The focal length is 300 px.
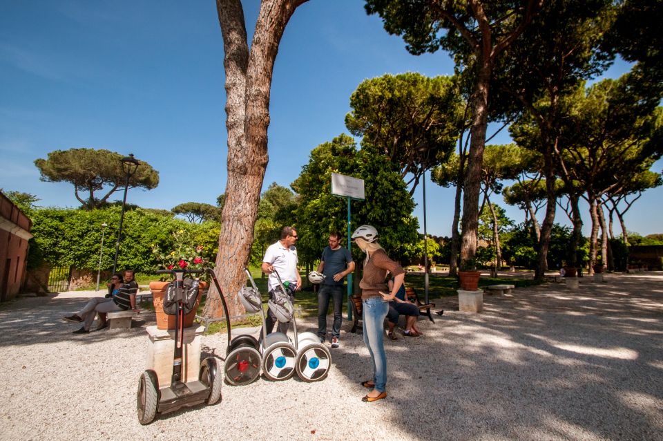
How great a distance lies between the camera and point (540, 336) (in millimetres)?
5934

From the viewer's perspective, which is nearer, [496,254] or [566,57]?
[566,57]

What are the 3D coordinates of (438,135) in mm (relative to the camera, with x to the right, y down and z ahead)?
(7676, -6097, 21453)

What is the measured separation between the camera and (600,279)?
1886 cm

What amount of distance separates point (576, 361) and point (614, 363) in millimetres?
506

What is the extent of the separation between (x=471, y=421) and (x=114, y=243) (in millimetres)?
21035

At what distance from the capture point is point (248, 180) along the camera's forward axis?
688 cm

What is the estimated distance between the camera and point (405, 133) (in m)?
21.3

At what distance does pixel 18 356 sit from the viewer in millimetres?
5016

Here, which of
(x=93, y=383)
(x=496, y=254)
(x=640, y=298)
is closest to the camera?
(x=93, y=383)

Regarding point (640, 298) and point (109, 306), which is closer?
point (109, 306)

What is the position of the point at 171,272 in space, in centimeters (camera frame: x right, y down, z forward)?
(-153, 50, 288)

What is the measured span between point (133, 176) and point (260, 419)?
145 ft

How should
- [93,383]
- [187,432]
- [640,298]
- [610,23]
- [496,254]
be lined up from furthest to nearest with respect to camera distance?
[496,254], [610,23], [640,298], [93,383], [187,432]

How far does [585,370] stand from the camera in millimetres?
4203

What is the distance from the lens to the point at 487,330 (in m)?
6.52

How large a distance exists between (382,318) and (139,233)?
2002cm

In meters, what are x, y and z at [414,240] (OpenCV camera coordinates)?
(3.53, 0.87, 12.85)

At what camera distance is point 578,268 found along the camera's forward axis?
65.8 ft

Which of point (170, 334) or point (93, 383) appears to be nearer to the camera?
point (170, 334)

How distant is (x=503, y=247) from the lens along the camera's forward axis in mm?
32781

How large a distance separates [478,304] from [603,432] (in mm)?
6002

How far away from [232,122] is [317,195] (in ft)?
30.1
